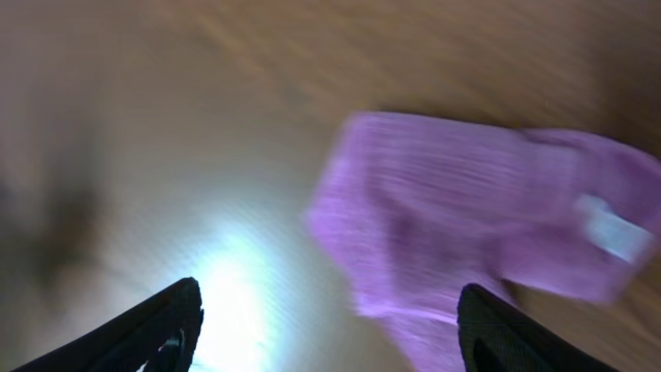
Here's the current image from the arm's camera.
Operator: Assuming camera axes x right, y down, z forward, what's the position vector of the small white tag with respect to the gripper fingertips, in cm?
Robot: 17.5, -0.7, 10.7
